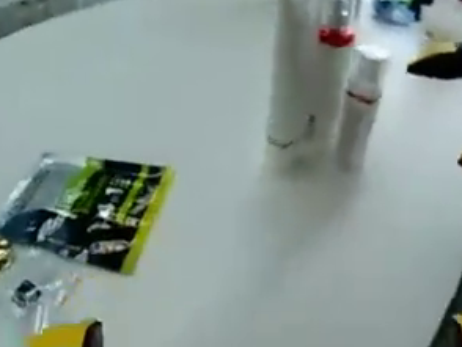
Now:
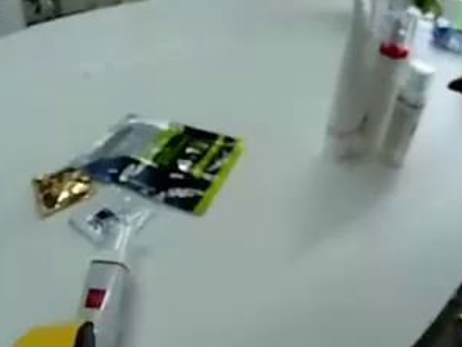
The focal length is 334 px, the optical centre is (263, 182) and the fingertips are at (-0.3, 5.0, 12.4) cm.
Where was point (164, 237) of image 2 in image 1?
[95, 306]
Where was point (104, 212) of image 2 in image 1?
[25, 285]
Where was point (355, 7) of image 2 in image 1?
out of view
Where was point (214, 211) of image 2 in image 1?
[146, 264]
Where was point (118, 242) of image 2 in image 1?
[40, 328]
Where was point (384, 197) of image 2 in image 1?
[344, 210]
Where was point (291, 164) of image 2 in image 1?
[231, 186]
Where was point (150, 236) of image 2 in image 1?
[78, 307]
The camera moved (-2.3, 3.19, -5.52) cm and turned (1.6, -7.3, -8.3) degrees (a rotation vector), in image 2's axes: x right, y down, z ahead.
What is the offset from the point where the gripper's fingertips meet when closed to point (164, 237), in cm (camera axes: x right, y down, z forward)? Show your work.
Same point in image 1: (95, 306)
Lens distortion: too large to triangulate
Estimated depth ≈ 26.5 cm
Right of the camera ≈ -8.3 cm
Down from the camera ≈ 4.6 cm
Offset = (right, down, depth) - fingertips = (-8.3, 4.6, 26.5) - (-0.3, 5.0, 12.4) = (-8.0, -0.4, 14.1) cm
Between the fingers? no
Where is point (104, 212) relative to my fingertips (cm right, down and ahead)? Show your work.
Same point in image 1: (25, 285)
Lens distortion: too large to triangulate
Estimated depth ≈ 27.4 cm
Right of the camera ≈ -14.3 cm
Down from the camera ≈ 2.7 cm
Offset = (right, down, depth) - fingertips = (-14.3, 2.7, 27.4) - (-0.3, 5.0, 12.4) = (-14.0, -2.3, 15.0) cm
Between the fingers? no
